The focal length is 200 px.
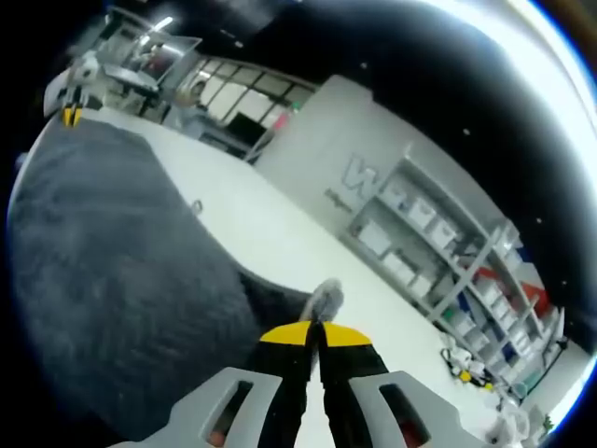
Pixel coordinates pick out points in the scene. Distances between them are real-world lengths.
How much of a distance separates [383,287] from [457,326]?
2.08 metres

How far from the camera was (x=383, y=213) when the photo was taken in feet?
8.40

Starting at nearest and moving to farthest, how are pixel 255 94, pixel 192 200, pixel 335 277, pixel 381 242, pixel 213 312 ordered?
pixel 213 312 → pixel 192 200 → pixel 335 277 → pixel 381 242 → pixel 255 94

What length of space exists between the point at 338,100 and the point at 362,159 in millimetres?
1061

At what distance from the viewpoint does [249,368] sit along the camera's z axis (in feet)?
0.20

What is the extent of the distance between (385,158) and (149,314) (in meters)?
2.92

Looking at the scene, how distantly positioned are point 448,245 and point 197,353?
2.79 m

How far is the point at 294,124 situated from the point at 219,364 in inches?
126.01

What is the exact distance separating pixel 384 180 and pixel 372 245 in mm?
783

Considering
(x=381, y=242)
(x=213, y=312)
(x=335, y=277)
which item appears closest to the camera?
(x=213, y=312)

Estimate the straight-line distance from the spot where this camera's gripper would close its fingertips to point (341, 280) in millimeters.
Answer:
438

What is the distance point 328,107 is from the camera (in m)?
2.63

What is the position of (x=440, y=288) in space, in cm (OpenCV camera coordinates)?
(184.4, 81.7, 230.5)

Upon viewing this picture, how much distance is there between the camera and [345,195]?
272.1 cm

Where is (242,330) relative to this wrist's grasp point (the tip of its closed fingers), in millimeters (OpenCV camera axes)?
(-83, 49, 52)

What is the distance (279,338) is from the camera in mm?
85

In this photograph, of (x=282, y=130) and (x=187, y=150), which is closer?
(x=187, y=150)

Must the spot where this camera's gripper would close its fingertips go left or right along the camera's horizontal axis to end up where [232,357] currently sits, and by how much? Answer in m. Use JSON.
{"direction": "left", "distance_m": 0.083}

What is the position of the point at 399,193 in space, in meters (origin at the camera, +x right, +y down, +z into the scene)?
(1.011, -0.431, 2.082)

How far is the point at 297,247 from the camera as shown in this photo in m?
0.53

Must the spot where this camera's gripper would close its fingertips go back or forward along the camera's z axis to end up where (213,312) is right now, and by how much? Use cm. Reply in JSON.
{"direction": "forward", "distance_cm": 4.6}

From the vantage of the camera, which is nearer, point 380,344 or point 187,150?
point 380,344

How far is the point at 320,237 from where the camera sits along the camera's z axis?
2.740 feet

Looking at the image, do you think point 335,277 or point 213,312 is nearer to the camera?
point 213,312

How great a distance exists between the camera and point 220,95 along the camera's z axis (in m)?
3.71

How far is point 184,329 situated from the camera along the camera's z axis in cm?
13.1

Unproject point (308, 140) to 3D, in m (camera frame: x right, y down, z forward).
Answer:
(-0.042, -1.363, 2.757)
